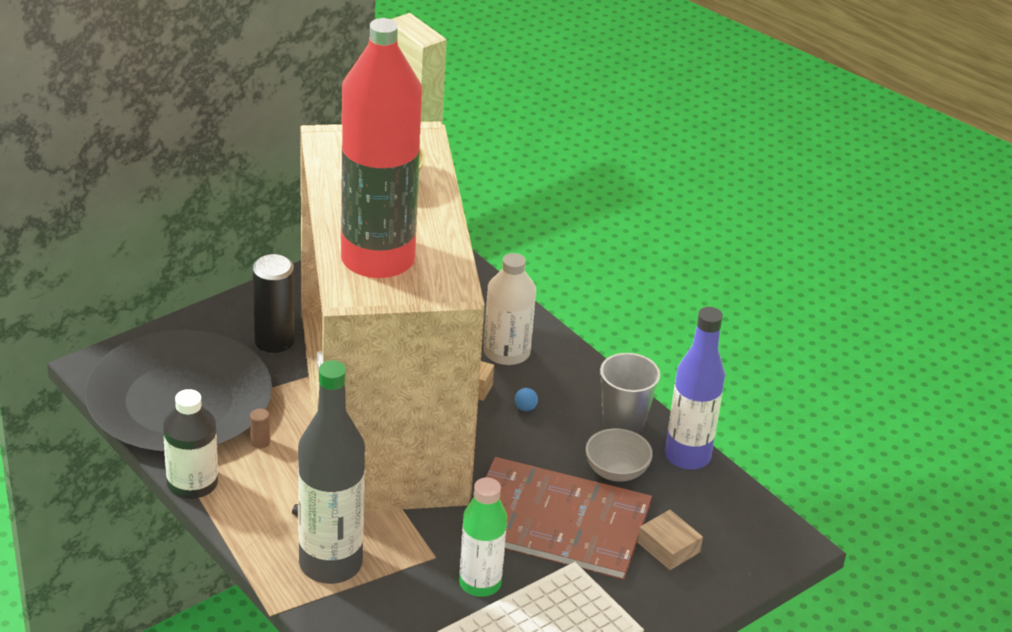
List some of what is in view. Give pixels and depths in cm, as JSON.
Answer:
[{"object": "can", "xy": [273, 303], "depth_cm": 259.6}, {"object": "bottle", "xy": [190, 447], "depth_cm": 237.7}]

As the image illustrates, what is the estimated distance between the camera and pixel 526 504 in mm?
2441

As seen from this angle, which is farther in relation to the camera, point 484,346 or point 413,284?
point 484,346

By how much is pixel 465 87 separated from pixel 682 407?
90.58 inches

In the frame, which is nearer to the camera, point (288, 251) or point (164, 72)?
point (164, 72)

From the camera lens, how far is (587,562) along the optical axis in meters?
2.37

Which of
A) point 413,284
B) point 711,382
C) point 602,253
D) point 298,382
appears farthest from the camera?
point 602,253

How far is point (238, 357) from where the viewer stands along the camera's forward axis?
262.0cm

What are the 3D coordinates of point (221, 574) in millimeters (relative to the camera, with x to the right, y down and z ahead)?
(-480, 437, 3337)

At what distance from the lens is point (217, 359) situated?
2.62 meters

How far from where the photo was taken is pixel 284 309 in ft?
8.56

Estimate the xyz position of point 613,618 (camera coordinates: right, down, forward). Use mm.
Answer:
(124, 352, 2296)

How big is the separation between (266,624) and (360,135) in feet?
4.48

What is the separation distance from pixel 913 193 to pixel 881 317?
0.48 metres

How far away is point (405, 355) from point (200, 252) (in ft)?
2.35

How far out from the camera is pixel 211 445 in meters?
2.40

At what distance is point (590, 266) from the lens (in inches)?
162.97

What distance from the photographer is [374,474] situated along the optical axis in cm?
239.4
